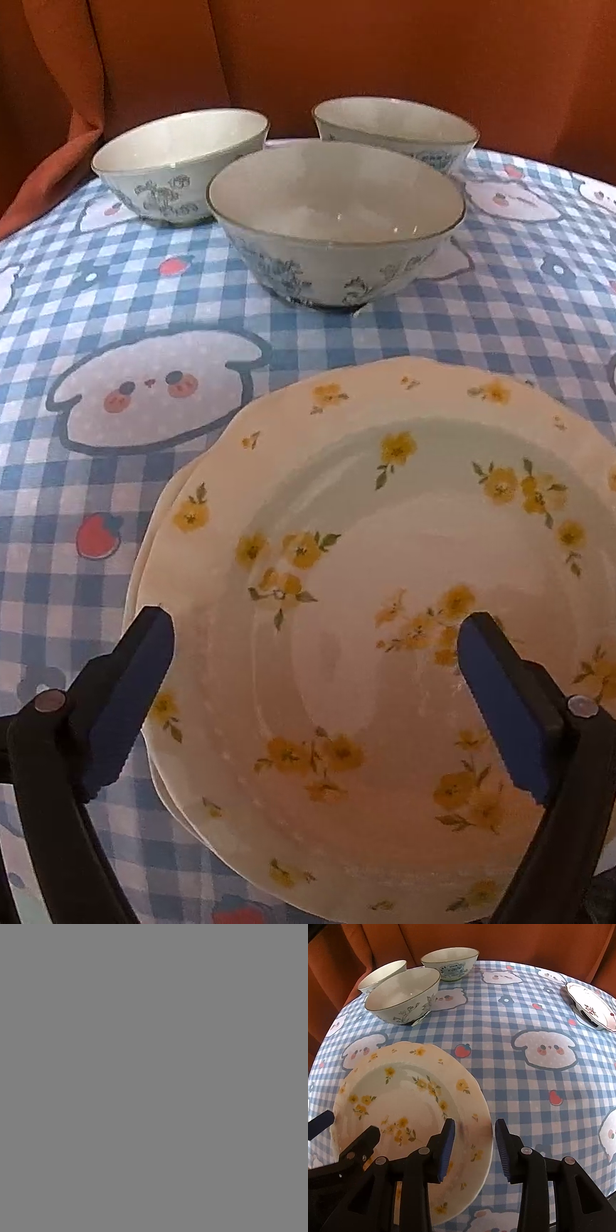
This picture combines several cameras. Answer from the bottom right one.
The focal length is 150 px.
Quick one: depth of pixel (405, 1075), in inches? 6.2 inches.
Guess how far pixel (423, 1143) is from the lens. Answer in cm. 14.0 centimeters.
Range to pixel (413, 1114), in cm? 15.3 centimeters.
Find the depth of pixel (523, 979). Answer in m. 0.282 meters.
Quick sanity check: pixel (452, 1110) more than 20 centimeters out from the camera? Nope.
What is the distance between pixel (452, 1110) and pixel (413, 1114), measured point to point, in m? 0.051 meters.
